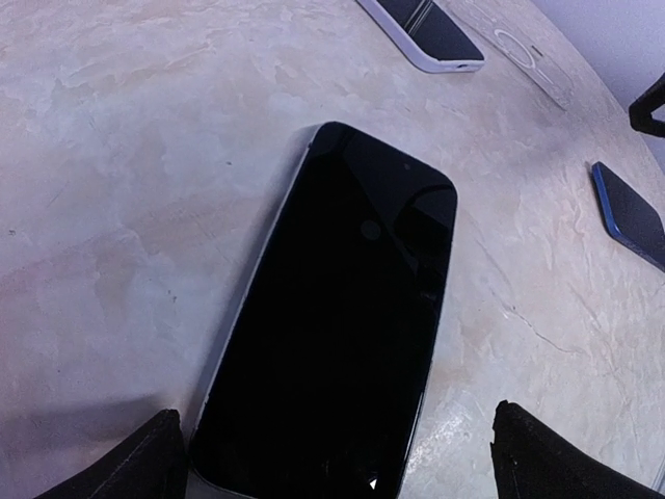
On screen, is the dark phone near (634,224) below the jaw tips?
No.

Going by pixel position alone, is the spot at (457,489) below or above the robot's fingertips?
The spot at (457,489) appears below the robot's fingertips in the picture.

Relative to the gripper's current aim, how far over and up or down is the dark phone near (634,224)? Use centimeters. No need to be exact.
Roughly 26 centimetres to the right and 0 centimetres up.

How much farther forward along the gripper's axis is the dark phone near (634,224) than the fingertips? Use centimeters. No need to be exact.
16 centimetres more.

